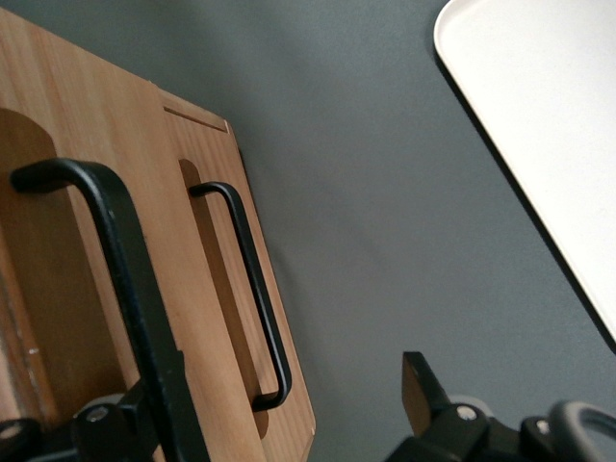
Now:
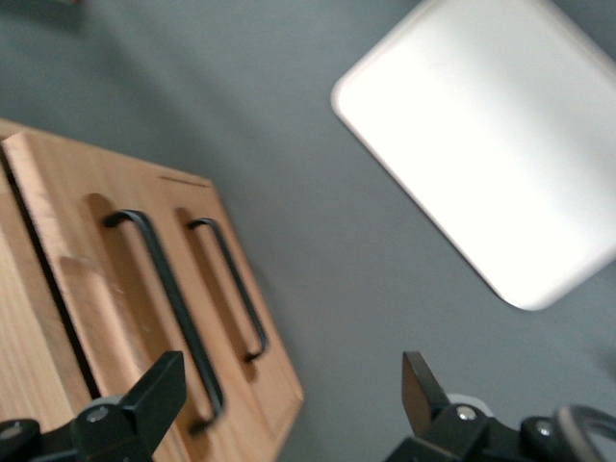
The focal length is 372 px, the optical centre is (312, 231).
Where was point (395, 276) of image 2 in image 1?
[471, 299]
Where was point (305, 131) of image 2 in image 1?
[380, 72]
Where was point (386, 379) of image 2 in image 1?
hidden
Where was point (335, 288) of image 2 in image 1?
[384, 300]
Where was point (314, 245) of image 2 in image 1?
[364, 238]
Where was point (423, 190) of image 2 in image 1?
[539, 186]
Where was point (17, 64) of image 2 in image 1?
out of view
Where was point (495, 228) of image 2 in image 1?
out of view
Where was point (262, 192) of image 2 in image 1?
[302, 151]
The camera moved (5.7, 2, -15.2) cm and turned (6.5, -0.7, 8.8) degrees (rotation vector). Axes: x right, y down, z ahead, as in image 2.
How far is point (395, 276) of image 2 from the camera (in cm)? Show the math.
Match in image 1: (471, 299)
Lens distortion: small
With the camera's turn undone = (471, 299) rotated by (-6.5, 0.7, -8.8) degrees = (492, 317)
Disparity in x = 492 − 395 = 97 px
Pixels from centre = 492 − 312 = 180 px
Depth = (focal length × move right − pixels from centre × move ahead) / disparity = (372 × 5.7 − 180 × (-15.2)) / 97 = (2120.4 − (-2736)) / 97 = 4856.4 / 97 = 50.1 cm
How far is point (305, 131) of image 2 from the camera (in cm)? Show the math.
Match in image 1: (380, 72)
Lens distortion: small
With the camera's turn undone = (380, 72) rotated by (-6.5, 0.7, -8.8) degrees = (361, 111)
Disparity in x = 361 − 305 = 56 px
Pixels from centre = 361 − 312 = 49 px
Depth = (focal length × move right − pixels from centre × move ahead) / disparity = (372 × 5.7 − 49 × (-15.2)) / 56 = (2120.4 − (-744.8)) / 56 = 2865.2 / 56 = 51.2 cm
